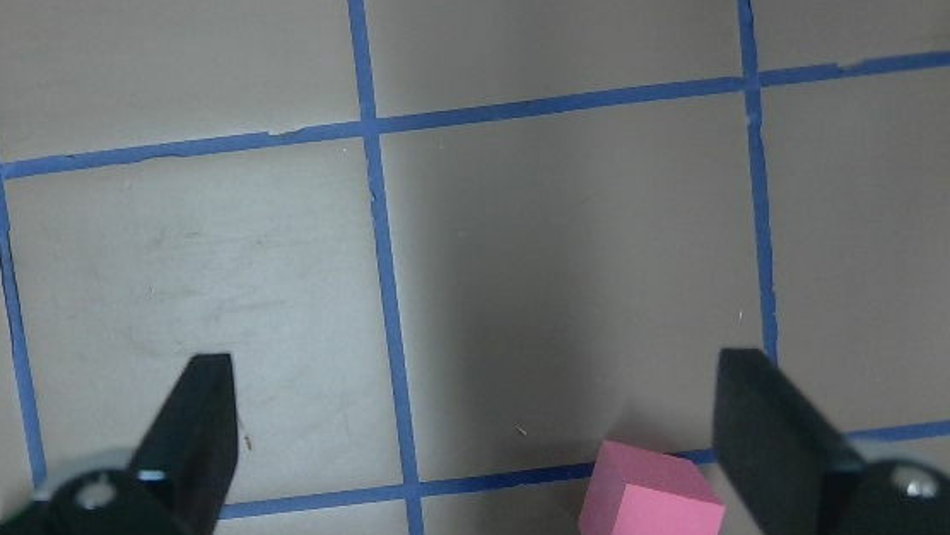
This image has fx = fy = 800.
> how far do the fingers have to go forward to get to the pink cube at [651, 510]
About 25.9 cm
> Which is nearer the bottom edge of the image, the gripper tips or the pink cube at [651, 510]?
The pink cube at [651, 510]
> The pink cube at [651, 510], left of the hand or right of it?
Right
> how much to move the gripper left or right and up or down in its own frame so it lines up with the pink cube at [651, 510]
Right: 11.6 cm / down: 21.0 cm
